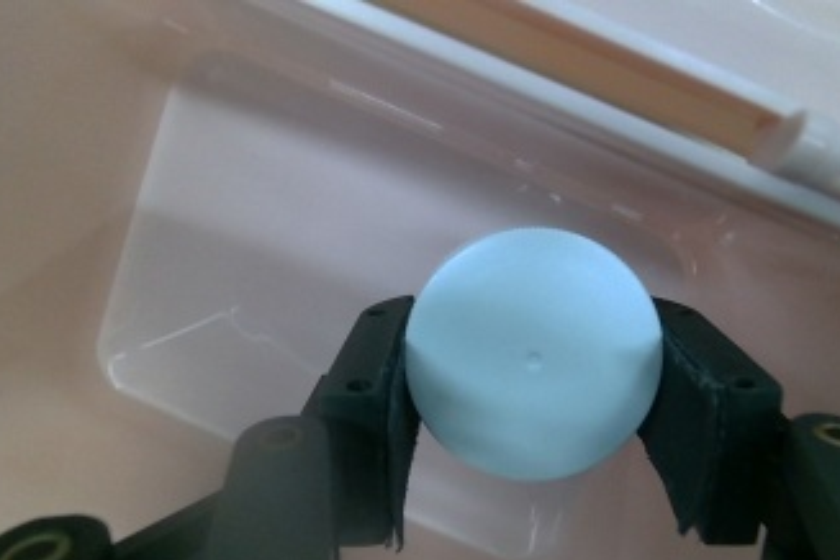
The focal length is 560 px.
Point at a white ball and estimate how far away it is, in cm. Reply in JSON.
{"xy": [533, 327], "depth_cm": 8.7}
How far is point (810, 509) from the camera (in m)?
0.061
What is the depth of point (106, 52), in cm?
18.7
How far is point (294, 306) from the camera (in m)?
0.218
